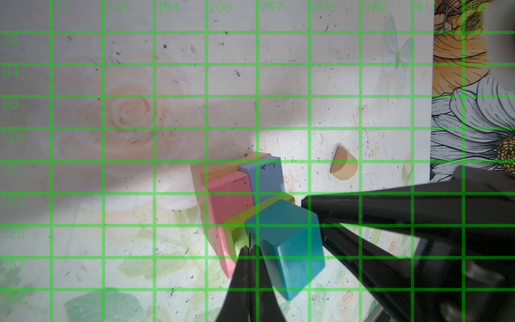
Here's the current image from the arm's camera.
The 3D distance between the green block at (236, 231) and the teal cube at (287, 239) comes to 3.3 cm.
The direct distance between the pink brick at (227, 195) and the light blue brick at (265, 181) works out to 3.0 cm.
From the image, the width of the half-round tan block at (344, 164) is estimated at 3.4 cm.
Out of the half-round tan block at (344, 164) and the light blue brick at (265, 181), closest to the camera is the light blue brick.
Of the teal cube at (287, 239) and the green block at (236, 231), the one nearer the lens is the teal cube.
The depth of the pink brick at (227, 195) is 11.3 cm.
